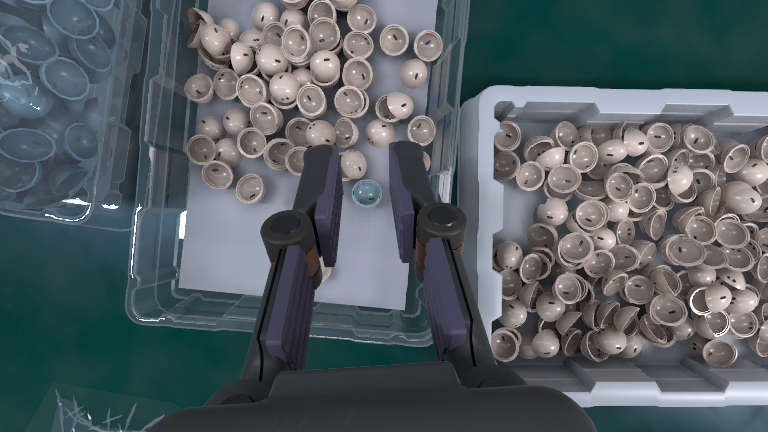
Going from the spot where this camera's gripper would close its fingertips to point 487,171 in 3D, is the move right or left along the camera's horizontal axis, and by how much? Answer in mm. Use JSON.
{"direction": "right", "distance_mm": 57}

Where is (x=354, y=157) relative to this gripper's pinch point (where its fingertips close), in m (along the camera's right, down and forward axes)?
(-0.008, -0.020, 0.043)

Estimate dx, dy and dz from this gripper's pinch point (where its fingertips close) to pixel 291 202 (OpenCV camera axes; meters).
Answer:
(-0.043, 0.003, 0.053)

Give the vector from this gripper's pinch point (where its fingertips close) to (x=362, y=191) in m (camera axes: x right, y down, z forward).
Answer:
(-0.004, -0.003, 0.053)

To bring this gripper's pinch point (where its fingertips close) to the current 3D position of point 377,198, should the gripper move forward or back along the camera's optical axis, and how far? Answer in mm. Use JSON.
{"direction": "forward", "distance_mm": 50}

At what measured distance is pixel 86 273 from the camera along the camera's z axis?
0.627ft

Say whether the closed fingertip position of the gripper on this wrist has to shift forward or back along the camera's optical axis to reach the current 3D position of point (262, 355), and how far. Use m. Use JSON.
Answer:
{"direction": "back", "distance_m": 0.058}

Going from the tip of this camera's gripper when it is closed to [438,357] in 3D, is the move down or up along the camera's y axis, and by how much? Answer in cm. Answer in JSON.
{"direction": "down", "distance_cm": 4.7}

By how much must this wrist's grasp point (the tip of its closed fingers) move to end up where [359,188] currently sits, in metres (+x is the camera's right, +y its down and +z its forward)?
(-0.006, -0.004, 0.051)

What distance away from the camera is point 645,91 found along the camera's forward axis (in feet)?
0.556

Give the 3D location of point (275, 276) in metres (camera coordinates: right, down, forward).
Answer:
(-0.028, 0.015, 0.089)

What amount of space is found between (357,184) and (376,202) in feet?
0.046

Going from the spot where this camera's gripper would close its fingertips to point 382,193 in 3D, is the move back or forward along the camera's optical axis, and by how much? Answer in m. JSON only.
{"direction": "forward", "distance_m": 0.054}

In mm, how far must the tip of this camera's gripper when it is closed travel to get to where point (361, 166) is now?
48

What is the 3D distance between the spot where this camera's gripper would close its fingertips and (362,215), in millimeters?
55

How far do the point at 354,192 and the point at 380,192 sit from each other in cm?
1.4

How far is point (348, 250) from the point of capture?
19.0 centimetres

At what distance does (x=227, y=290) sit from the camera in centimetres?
18.8

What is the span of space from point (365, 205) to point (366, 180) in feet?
0.045

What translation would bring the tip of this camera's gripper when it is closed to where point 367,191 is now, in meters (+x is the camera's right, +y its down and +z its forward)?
(-0.002, -0.003, 0.053)
